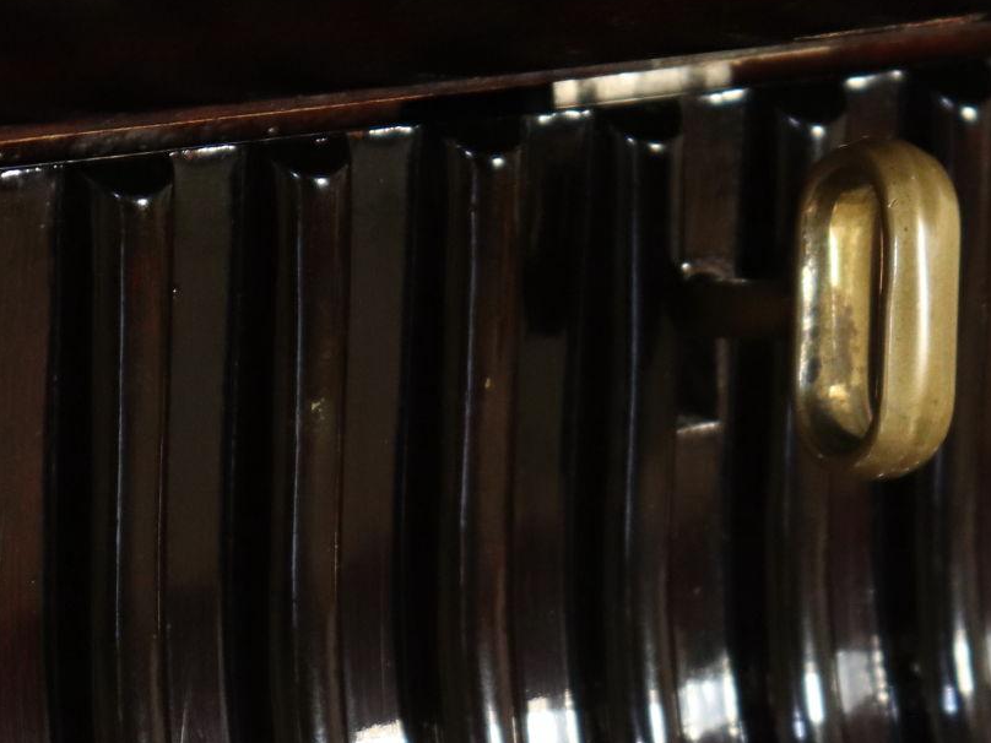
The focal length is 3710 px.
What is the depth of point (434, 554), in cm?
31.8
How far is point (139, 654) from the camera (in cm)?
30.6
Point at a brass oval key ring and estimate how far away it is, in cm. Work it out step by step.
Position in the image: (877, 307)
Edge pixels: (873, 476), (881, 140)
Size in the image = sqrt((881 - 873)^2 + (476 - 140)^2) = 336 px
Real size ≈ 2.6 cm
Distance from the camera = focal length * real size / size in the image = 3710 * 2.6 / 336 = 28.7 cm
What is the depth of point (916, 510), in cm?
34.1
